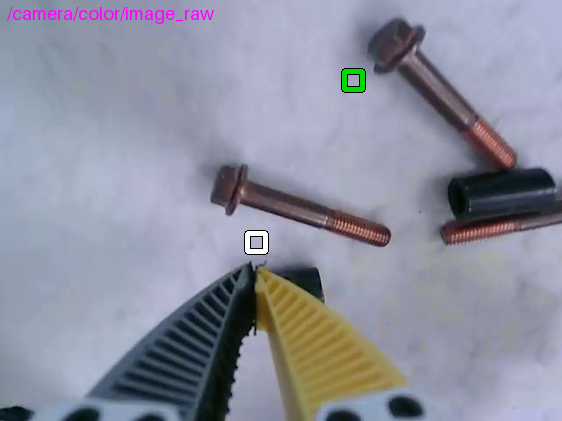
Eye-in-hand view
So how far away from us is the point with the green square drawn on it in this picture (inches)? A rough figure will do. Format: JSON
{"value_in": 6}

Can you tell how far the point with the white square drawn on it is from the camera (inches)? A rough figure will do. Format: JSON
{"value_in": 7}

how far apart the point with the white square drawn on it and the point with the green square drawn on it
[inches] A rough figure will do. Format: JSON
{"value_in": 3}

